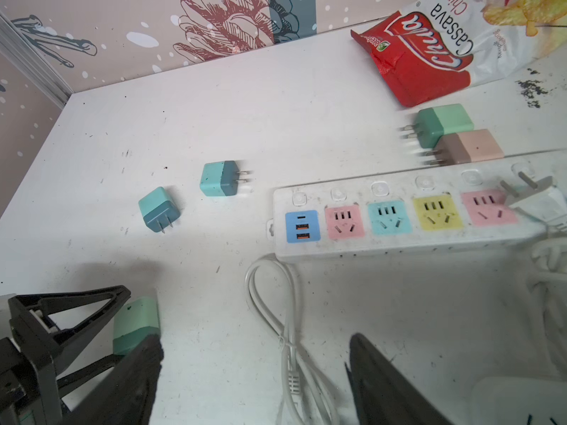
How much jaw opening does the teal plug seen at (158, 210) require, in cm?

4.5

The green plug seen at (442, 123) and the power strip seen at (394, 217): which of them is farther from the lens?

green plug

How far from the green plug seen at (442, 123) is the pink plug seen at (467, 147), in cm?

3.8

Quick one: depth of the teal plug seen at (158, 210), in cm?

31.4

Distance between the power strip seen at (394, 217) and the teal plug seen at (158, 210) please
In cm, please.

27.5

